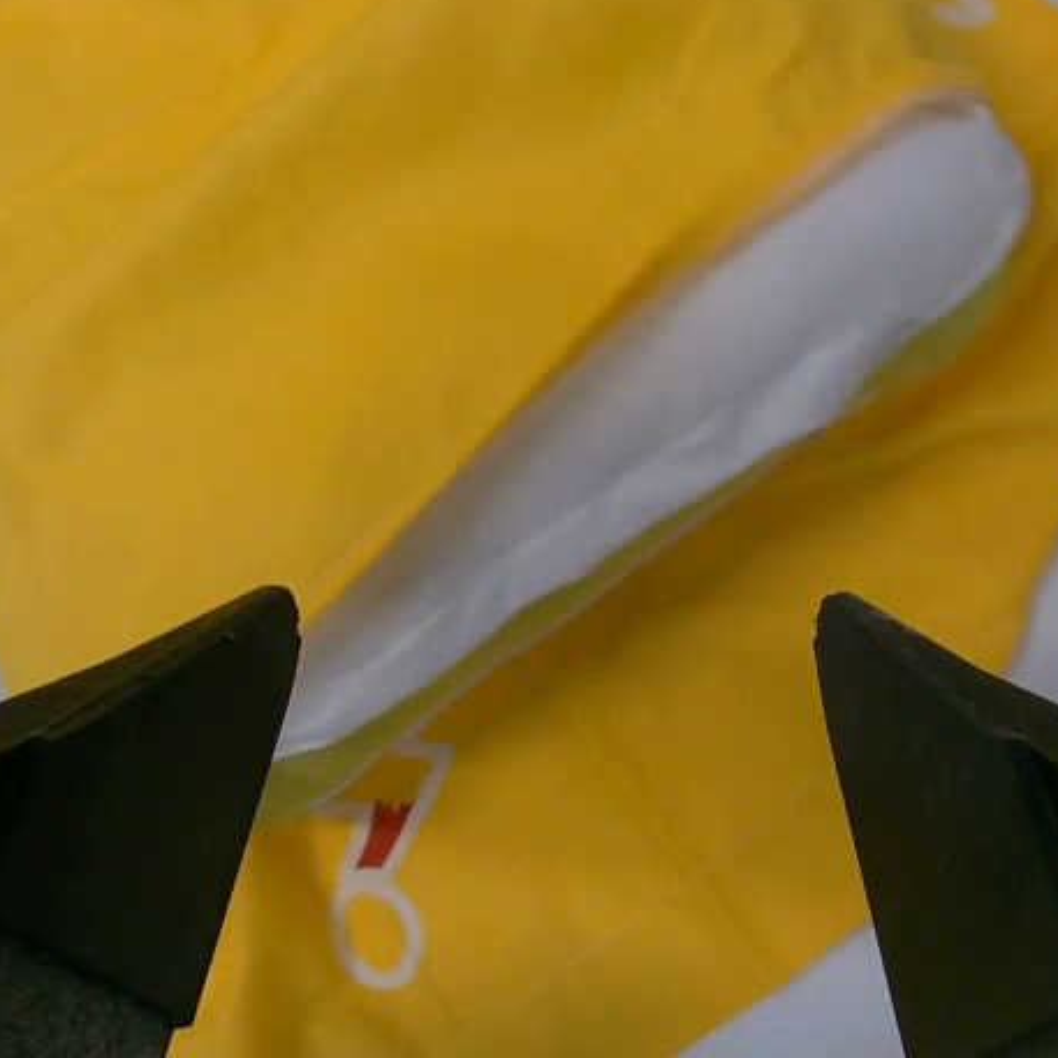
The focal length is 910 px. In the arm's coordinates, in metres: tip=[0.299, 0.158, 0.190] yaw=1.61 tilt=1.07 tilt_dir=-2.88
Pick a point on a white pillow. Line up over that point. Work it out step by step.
White pillow: at (748, 357)
Going straight down, the gripper lands at: (760, 636)
Offset right in the image ≈ 0.017 m
Offset up in the image ≈ 0.071 m
Image right, in the arm's axes = (cos(yaw), sin(yaw)) = (cos(1.61), sin(1.61)) = (-0.039, 0.999)
Image up, in the arm's axes = (-sin(yaw), cos(yaw)) = (-0.999, -0.039)
Move = offset right × image right + offset up × image up = 0.017 × (-0.039, 0.999) + 0.071 × (-0.999, -0.039) = (-0.072, 0.014) m
Goal = tip + move = (0.299, 0.158) + (-0.072, 0.014) = (0.227, 0.172) m
Distance to move = √((-0.072)² + 0.014²) = 0.073 m
Lined up to begin with (within 0.02 m)? 0.073 ≥ 0.02, so no
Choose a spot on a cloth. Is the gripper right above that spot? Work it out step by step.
Cloth: at (596, 855)
Going straight down, the gripper lands at: (760, 636)
Offset right in the image ≈ -0.061 m
Offset up in the image ≈ -0.077 m
Image right, in the arm's axes = (cos(yaw), sin(yaw)) = (cos(1.61), sin(1.61)) = (-0.039, 0.999)
Image up, in the arm's axes = (-sin(yaw), cos(yaw)) = (-0.999, -0.039)
Move = offset right × image right + offset up × image up = -0.061 × (-0.039, 0.999) + (-0.077) × (-0.999, -0.039) = (0.079, -0.058) m
Goal = tip + move = (0.299, 0.158) + (0.079, -0.058) = (0.378, 0.100) m
Distance to move = √(0.079² + (-0.058)²) = 0.098 m
Lined up (within 0.02 m)? 0.098 ≥ 0.02, so no
